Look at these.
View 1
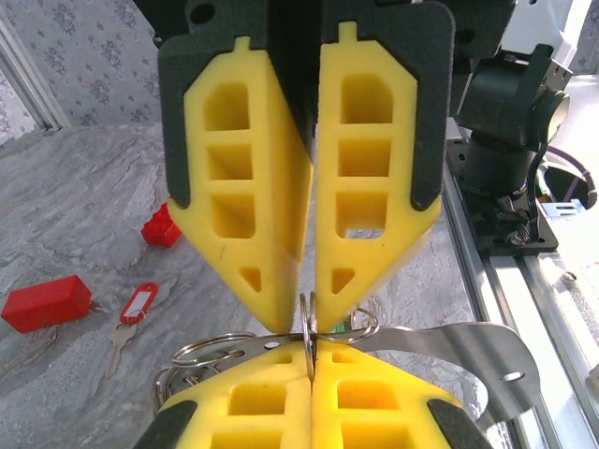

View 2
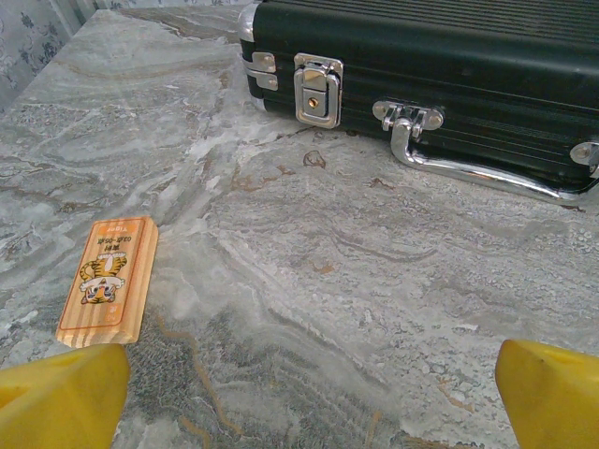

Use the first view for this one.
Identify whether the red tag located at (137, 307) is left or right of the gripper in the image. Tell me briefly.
My answer: left.
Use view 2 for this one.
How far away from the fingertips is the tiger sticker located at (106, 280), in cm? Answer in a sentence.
The tiger sticker located at (106, 280) is 11.4 centimetres away.
